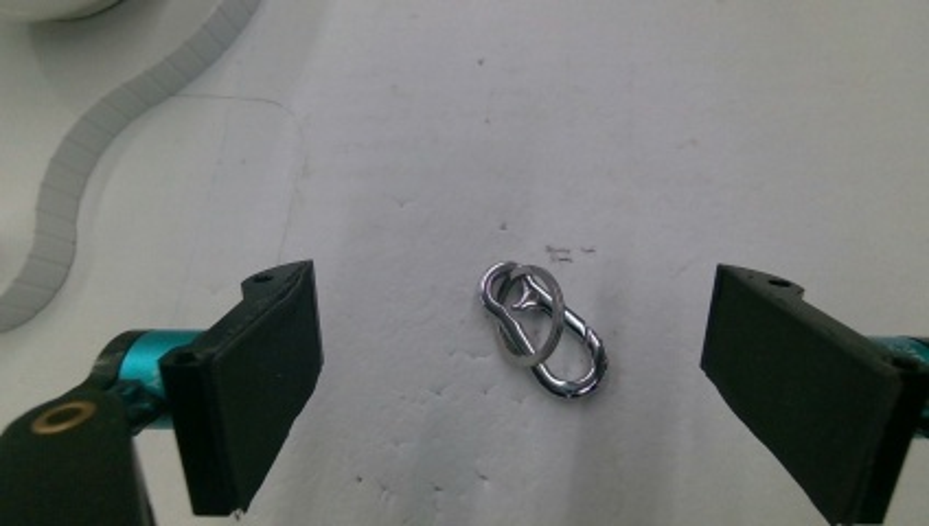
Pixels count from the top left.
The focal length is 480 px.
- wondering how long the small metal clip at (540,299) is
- 0.049 metres
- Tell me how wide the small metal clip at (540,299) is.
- 0.024 metres
